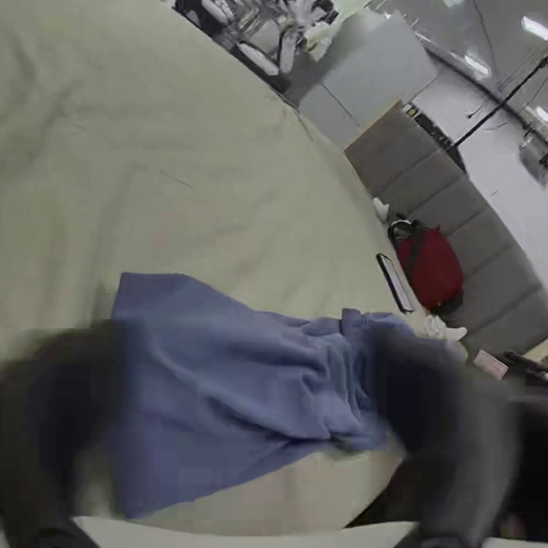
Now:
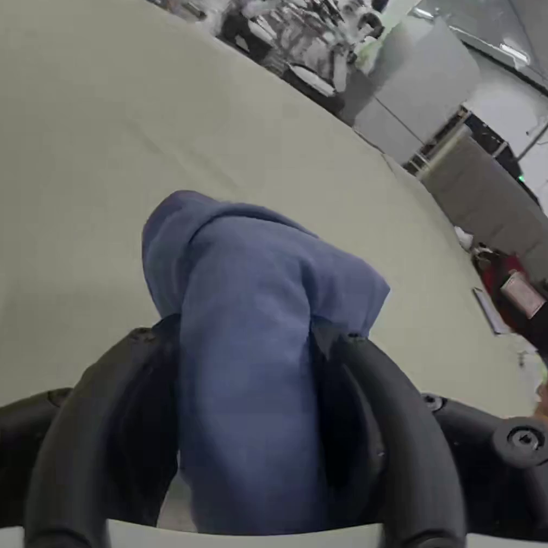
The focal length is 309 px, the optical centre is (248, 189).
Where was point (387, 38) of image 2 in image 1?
[342, 27]
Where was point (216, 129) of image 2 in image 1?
[34, 0]
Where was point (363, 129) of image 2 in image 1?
[307, 115]
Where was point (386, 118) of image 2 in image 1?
[330, 103]
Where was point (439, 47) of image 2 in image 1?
[392, 38]
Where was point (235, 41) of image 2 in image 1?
[187, 14]
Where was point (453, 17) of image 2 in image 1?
[420, 24]
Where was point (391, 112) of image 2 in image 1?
[336, 99]
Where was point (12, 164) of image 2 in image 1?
out of view
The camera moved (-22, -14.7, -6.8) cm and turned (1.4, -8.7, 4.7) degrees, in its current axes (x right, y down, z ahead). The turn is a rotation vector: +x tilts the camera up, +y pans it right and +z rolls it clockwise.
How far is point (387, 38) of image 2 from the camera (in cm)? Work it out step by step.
Same point in image 1: (342, 27)
Lens distortion: too large to triangulate
Estimated depth ≈ 342.4 cm
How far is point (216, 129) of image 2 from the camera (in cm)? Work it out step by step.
Same point in image 1: (34, 0)
Lens distortion: too large to triangulate
Estimated depth ≈ 42.4 cm
